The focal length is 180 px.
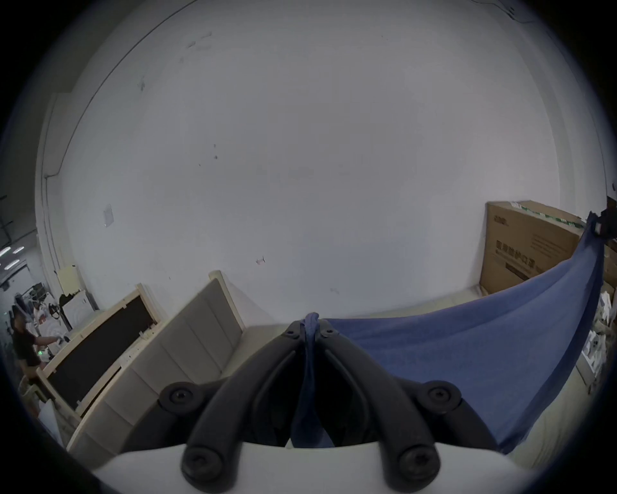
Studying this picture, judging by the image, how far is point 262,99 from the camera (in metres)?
0.63

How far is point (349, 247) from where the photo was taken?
0.82m

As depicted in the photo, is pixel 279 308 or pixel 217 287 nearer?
pixel 217 287

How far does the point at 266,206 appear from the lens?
31.16 inches

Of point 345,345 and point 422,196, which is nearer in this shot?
point 345,345

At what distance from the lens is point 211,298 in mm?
786

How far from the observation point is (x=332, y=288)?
0.90 metres

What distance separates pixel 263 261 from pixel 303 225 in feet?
0.89

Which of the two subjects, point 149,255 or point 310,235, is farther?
point 149,255

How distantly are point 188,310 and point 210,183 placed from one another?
23.38 inches

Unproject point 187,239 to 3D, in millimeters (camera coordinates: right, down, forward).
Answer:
(-681, -49, 884)

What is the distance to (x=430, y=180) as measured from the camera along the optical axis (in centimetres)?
68.1

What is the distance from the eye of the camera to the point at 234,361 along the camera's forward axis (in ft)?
2.47

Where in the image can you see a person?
(24, 344)

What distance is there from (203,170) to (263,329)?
0.92 metres

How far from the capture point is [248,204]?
0.80 metres

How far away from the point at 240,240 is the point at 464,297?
1247 millimetres

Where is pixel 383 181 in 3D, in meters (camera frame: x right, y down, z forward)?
(0.320, -0.286, 0.711)
